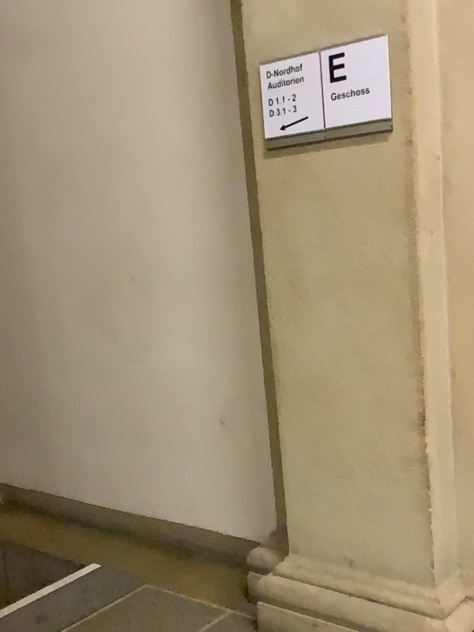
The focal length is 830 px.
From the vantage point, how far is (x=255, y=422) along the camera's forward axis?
3.16m

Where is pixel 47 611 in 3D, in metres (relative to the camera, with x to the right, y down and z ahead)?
(-0.70, 1.09, 3.03)

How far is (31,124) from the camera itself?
147 inches

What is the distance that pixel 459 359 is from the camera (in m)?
2.38

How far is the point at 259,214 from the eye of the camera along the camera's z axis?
2581mm

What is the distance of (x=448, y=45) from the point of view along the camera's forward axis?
2260 millimetres

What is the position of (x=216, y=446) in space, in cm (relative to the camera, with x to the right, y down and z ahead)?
(-8, 52, 332)

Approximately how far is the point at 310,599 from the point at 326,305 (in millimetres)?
944

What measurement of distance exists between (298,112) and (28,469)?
258 centimetres

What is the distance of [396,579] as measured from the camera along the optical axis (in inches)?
97.2

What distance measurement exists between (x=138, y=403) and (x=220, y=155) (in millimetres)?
1147

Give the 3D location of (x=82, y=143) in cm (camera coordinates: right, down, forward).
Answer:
(-64, -71, 353)

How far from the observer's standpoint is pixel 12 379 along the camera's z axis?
4177 millimetres

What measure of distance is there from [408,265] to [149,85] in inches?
56.6

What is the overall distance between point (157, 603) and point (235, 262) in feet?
4.30

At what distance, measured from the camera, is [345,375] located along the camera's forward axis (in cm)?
246

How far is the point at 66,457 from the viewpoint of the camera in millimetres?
3988
